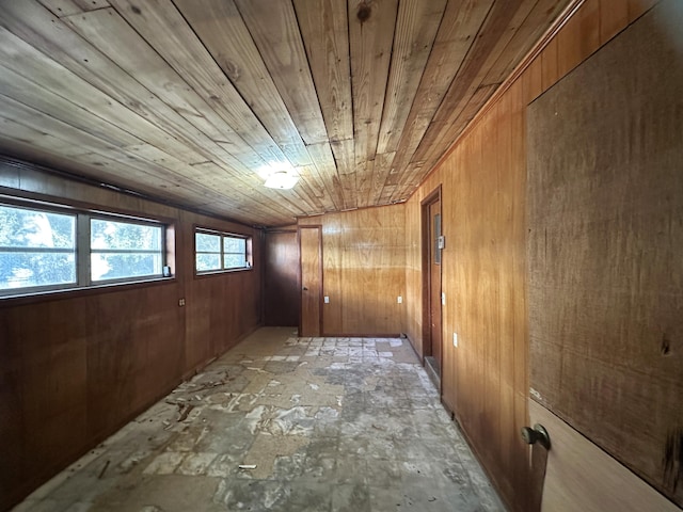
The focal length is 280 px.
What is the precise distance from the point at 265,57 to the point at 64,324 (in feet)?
7.46

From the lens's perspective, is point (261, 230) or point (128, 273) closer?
point (128, 273)

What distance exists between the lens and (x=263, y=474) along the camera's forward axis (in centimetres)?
185

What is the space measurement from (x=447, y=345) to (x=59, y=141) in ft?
9.94

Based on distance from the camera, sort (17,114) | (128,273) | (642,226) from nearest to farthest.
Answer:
(642,226) → (17,114) → (128,273)

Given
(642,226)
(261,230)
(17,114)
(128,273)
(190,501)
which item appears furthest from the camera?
(261,230)

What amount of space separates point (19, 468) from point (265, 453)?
56.4 inches

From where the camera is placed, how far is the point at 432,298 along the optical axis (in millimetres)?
3471

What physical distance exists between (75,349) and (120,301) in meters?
0.49

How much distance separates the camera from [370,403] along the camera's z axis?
2.70 metres

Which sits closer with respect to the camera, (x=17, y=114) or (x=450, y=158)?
(x=17, y=114)

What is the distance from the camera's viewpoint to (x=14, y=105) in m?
1.15

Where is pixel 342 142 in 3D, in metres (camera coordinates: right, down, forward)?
(0.00, -0.76, 1.89)

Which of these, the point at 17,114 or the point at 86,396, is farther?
the point at 86,396

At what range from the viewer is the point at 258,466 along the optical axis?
1.92 m

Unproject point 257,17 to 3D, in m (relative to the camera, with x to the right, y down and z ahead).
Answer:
(-0.25, -0.72, 0.85)

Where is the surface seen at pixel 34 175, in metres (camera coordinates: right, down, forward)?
(-1.96, -0.52, 1.79)

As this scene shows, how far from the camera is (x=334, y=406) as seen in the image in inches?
104

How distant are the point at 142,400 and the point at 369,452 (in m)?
2.18

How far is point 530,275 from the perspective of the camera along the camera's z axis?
1.07 meters

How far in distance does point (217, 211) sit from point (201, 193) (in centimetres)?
109

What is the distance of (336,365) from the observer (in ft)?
12.1

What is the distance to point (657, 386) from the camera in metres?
0.58
